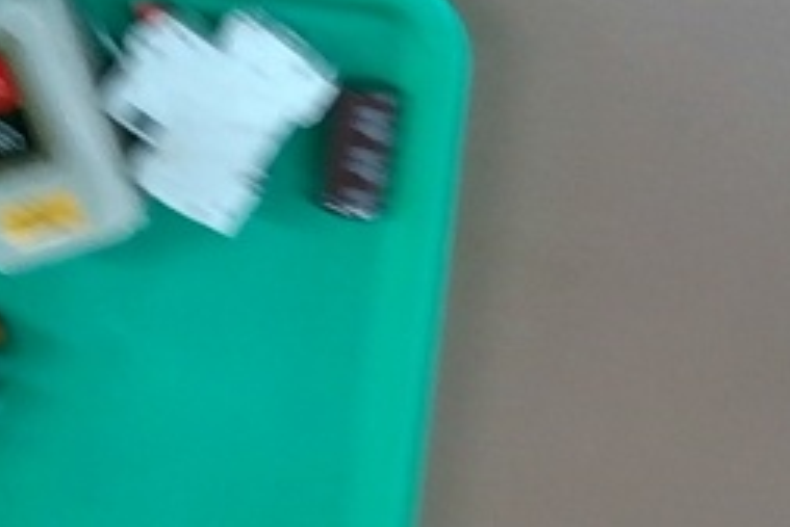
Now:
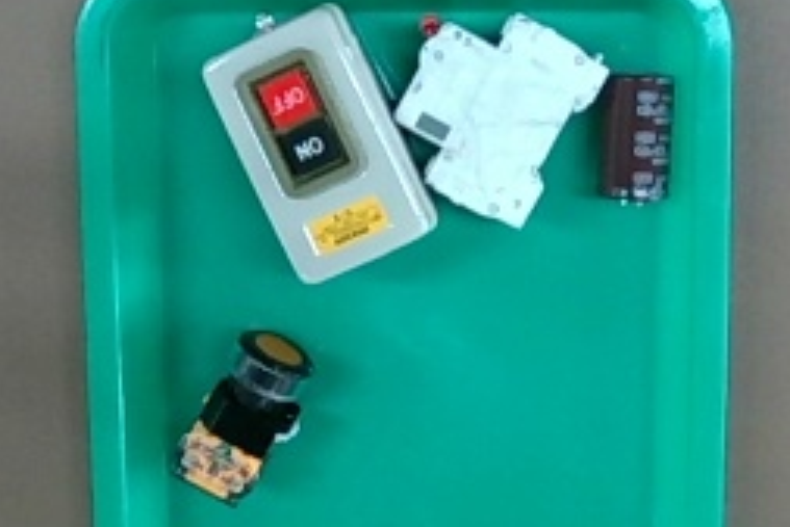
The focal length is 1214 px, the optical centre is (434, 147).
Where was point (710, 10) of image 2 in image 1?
[451, 33]
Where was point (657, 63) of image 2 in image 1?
[395, 74]
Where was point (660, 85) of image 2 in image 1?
[387, 104]
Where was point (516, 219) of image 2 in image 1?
[222, 226]
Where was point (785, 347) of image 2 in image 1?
[496, 366]
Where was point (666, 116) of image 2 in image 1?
[390, 136]
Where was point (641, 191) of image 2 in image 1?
[355, 209]
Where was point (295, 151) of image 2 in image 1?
out of view
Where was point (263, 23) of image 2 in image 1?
out of view
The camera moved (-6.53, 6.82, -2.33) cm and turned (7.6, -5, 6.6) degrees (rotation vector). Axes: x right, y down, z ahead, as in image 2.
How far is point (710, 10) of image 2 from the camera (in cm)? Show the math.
In image 1: (451, 33)
Lens distortion: small
Without the rotation = (451, 33) rotated by (-7.6, 5, -6.6) degrees = (553, 187)
Parallax in y = 187 - 10 = 177 px
Pixels from centre = 187 - 147 = 40 px
Depth = (focal length × move down - pixels from centre × move ahead) / parallax = (1214 × 6.82 - 40 × (-2.33)) / 177 = (8279.48 - (-93.2)) / 177 = 8372.68 / 177 = 47.3 cm
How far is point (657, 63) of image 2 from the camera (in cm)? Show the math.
In image 1: (395, 74)
Lens distortion: small
Without the rotation = (395, 74) rotated by (-7.6, 5, -6.6) degrees = (502, 234)
Parallax in y = 234 - 63 = 171 px
Pixels from centre = 234 - 147 = 87 px
Depth = (focal length × move down - pixels from centre × move ahead) / parallax = (1214 × 6.82 - 87 × (-2.33)) / 171 = (8279.48 - (-202.71)) / 171 = 8482.19 / 171 = 49.6 cm
